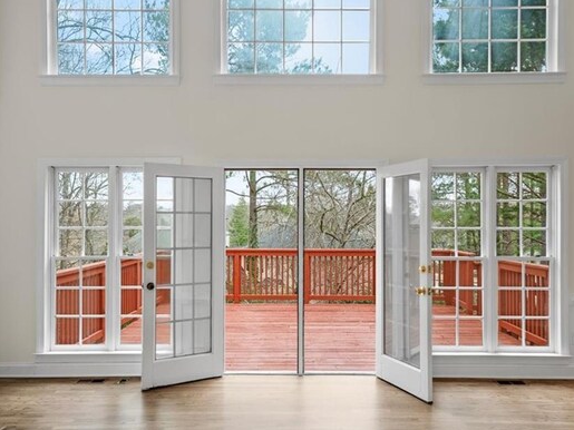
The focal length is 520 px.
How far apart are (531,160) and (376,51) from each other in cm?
178

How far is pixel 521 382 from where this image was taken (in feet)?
15.3

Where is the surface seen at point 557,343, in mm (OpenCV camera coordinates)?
(2550, 1212, 4822)

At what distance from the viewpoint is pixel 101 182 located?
5.05 m

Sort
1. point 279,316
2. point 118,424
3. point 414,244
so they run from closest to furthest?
point 118,424 < point 414,244 < point 279,316

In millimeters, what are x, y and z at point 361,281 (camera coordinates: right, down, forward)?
(1254, 1112, 8683)

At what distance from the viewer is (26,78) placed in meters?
4.98

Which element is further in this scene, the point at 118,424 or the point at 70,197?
the point at 70,197

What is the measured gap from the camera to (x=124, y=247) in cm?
505

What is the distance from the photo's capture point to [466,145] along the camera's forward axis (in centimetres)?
487

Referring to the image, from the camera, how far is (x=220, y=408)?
406cm

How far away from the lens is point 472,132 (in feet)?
16.0

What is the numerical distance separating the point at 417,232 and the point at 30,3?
4.17 metres

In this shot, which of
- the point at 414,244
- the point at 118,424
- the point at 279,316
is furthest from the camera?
the point at 279,316

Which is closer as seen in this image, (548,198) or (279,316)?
(548,198)

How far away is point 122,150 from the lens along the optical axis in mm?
4953

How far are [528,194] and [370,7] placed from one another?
2357 millimetres

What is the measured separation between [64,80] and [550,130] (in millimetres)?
4599

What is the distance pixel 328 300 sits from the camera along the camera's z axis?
8.63 m

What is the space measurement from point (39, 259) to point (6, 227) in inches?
17.2

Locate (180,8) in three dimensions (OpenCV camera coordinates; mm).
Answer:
(-1014, -1961, 4971)

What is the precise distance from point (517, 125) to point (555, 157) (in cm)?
46
